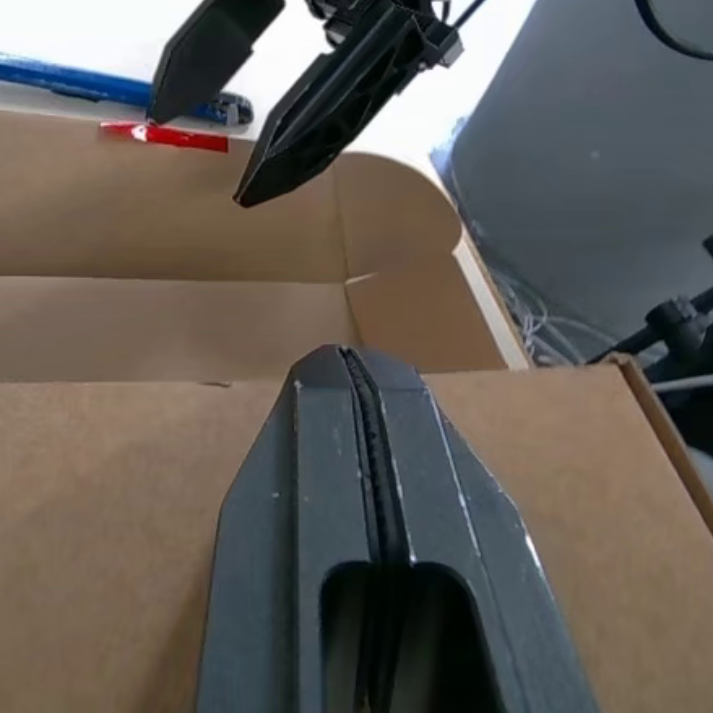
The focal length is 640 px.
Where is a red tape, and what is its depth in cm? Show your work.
Pixel: (166, 135)
Opposite edges: (99, 125), (228, 146)
Size in pixels = √((228 − 99)² + (146 − 125)²) = 131 px
True size ≈ 4.7 cm
Depth = focal length × true size ÷ size in pixels = 640 × 4.7 ÷ 131 = 23.0 cm
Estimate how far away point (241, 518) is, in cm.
6.1
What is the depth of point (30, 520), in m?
0.09
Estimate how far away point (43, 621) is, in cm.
7.9
